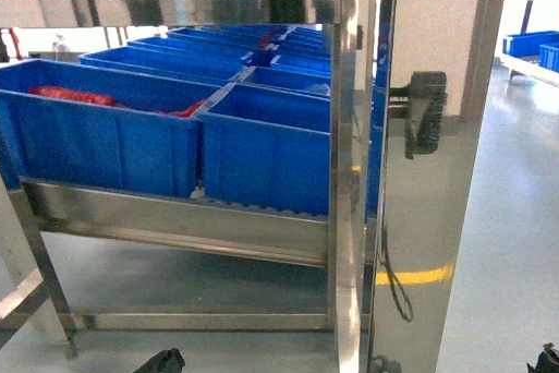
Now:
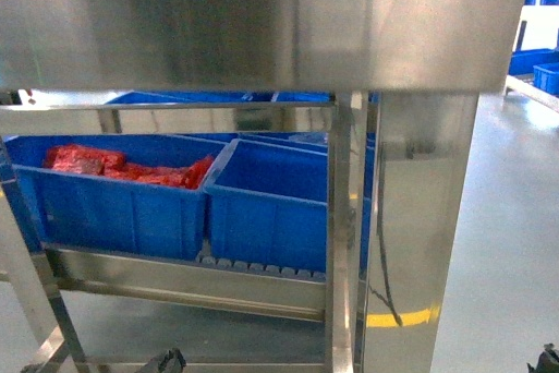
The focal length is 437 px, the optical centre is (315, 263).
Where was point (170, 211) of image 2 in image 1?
[160, 142]
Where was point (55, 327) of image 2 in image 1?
[33, 270]
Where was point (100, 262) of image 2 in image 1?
[83, 198]
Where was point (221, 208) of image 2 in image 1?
[215, 140]
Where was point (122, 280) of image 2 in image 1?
[108, 220]
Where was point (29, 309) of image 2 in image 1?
[6, 249]
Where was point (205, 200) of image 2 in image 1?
[198, 129]
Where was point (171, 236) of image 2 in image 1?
[161, 172]
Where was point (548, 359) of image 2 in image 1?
on the gripper
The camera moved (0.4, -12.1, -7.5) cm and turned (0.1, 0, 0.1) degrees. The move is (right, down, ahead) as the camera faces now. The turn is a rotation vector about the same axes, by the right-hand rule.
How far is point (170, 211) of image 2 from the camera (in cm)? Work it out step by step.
Match in image 1: (160, 142)
Lens distortion: small
Corrected for the turn = (160, 142) rotated by (-0.1, 0, -0.1) degrees = (160, 143)
Parallax in y = 143 - 211 = -68 px
Pixels from centre = 143 - 263 = -120 px
Depth = (focal length * move down - pixels from centre * move ahead) / parallax = (437 * (-12.1) - (-120) * (-7.5)) / (-68) = (-5287.7 - 900) / (-68) = -6187.7 / (-68) = 91.0 cm
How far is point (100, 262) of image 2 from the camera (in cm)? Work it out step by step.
Match in image 1: (83, 198)
Lens distortion: small
Corrected for the turn = (83, 198) rotated by (-0.1, 0, -0.1) degrees = (83, 199)
Parallax in y = 199 - 262 = -63 px
Pixels from centre = 199 - 263 = -64 px
Depth = (focal length * move down - pixels from centre * move ahead) / parallax = (437 * (-12.1) - (-64) * (-7.5)) / (-63) = (-5287.7 - 480) / (-63) = -5767.7 / (-63) = 91.6 cm
